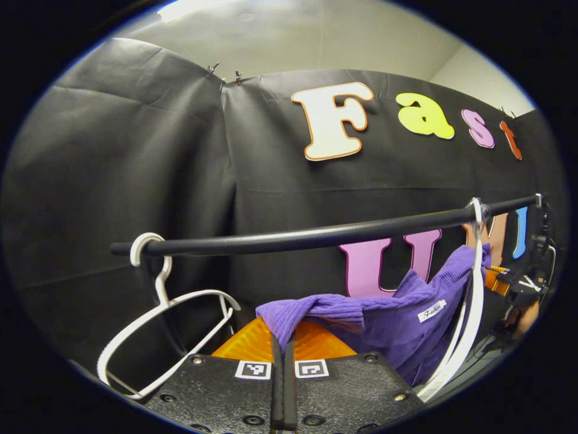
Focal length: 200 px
Question: Can you tell if the black rail at pixel column 318, row 234 is closer to the camera than pixel column 252, row 298? (yes/no)
Answer: yes

Question: What's the length of the vector from the black rail at pixel column 318, row 234 to pixel column 295, row 103? Use centimeters.
Answer: Roughly 61.2 cm in a straight line.

Question: Tell me how far into the scene pixel column 390, row 145 sits, measured from the camera. Use centimeters.
Answer: That's 48.3 cm.

Question: Quick check: how far is pixel column 390, row 145 from pixel column 425, row 155? Use centimeters.
Answer: They're about 12.8 cm apart.

Question: Is pixel column 425, row 155 further away from the camera than pixel column 254, row 346? (yes/no)
Answer: yes

